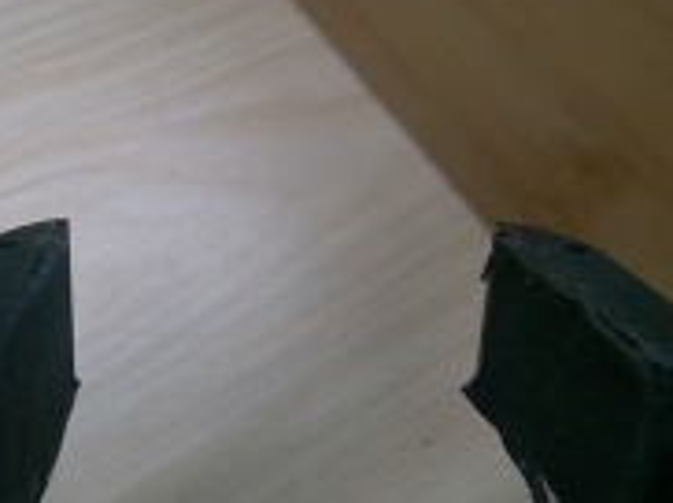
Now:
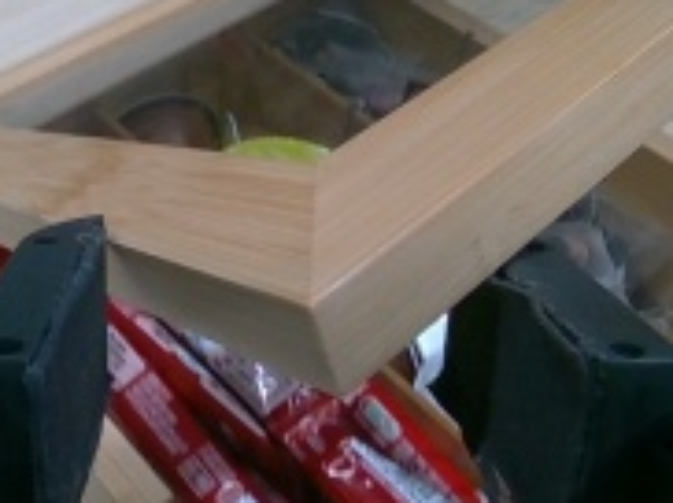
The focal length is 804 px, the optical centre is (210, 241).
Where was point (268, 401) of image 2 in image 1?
out of view
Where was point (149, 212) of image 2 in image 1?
moved
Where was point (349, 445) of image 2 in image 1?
out of view
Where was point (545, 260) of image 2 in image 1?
on the gripper
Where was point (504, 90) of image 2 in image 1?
out of view
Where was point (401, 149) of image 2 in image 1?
out of view
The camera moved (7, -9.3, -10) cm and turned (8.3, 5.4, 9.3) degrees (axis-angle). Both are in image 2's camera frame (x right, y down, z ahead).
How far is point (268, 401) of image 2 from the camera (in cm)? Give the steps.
Same point in image 1: out of view, so can't triangulate
Depth ≈ 20.6 cm
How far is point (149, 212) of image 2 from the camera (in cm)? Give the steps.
Same point in image 1: it moved, so can't triangulate
Depth ≈ 12.7 cm
